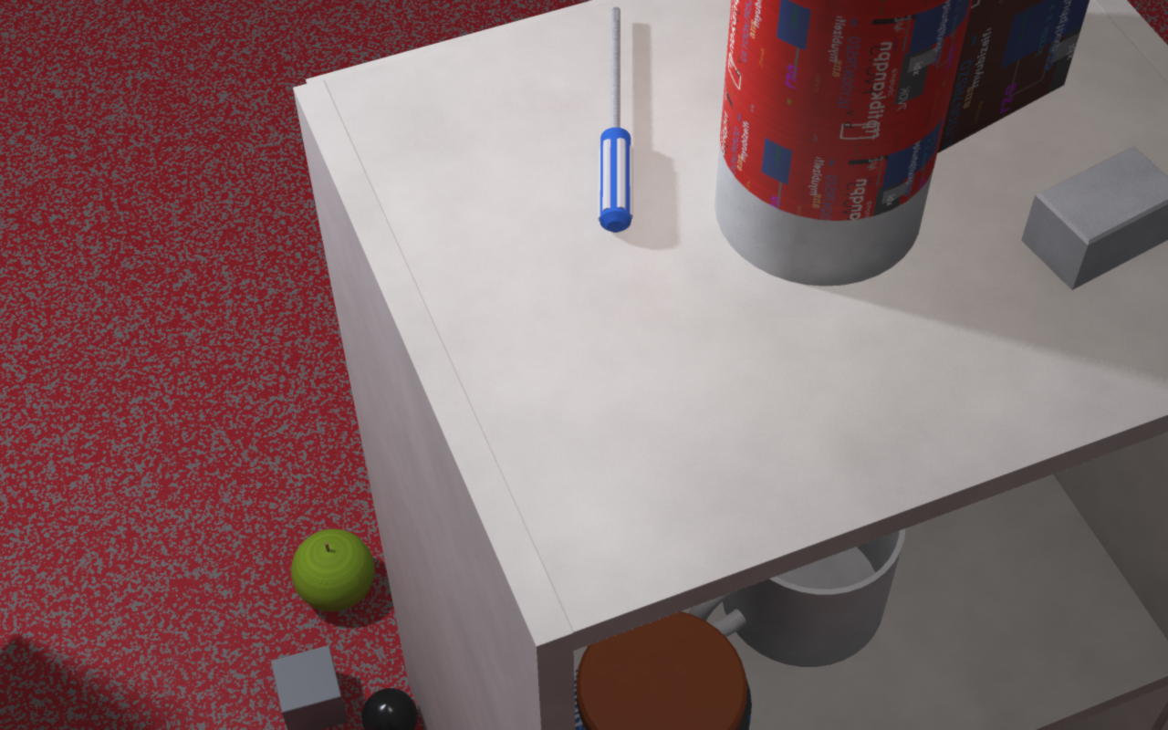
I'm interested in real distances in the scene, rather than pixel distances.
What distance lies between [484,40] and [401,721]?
0.57 m

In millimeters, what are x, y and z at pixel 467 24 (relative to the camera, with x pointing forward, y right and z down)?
(1674, -116, -338)

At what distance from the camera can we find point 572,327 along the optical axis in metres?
0.68

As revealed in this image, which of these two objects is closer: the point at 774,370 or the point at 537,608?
the point at 537,608

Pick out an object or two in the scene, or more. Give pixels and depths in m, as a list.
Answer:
- ball (390, 711): 1.184 m
- screwdriver (615, 152): 0.720 m

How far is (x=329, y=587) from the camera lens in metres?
1.24

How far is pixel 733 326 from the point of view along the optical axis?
680 millimetres

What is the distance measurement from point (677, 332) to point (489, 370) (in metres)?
0.08

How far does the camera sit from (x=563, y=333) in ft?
2.23

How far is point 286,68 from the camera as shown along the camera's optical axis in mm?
1637

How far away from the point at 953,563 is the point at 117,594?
66.1cm

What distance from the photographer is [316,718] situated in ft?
3.95

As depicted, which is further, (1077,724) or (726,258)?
(1077,724)

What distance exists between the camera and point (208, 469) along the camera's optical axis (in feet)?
4.45

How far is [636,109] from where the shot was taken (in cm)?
75.5

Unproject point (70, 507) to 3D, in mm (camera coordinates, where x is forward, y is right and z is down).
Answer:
(1334, -406, 113)

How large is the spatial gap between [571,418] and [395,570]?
42.1 centimetres

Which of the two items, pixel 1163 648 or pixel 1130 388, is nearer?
pixel 1130 388
